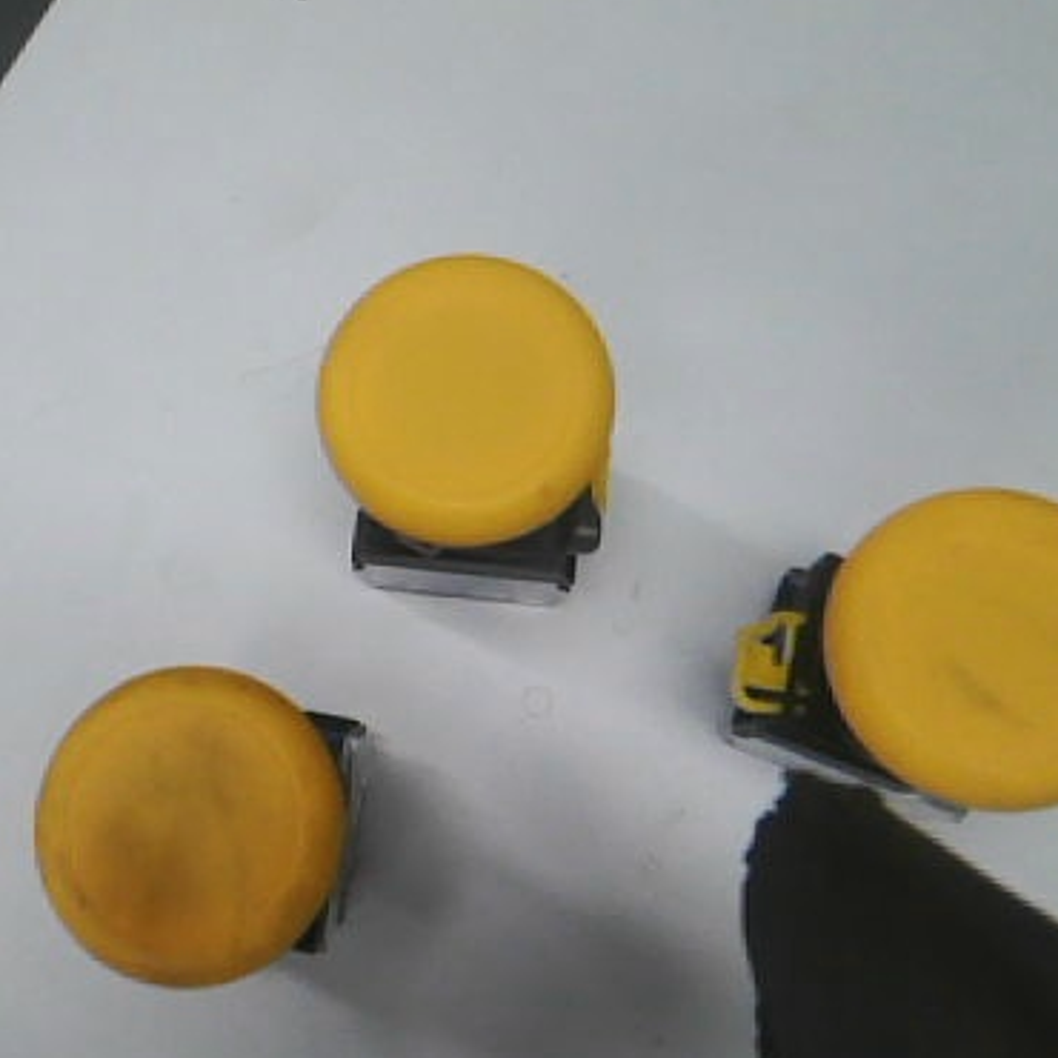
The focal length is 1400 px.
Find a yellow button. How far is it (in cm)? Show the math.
Pixel: (464, 376)
Edge pixels: (321, 400), (613, 400)
Size in the image = 613 - 321 = 292 px
Real size ~ 3.7 cm
Distance from the camera = focal length * real size / size in the image = 1400 * 3.7 / 292 = 17.7 cm
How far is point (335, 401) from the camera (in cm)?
18.0
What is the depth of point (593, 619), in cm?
24.6
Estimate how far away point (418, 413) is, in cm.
17.8
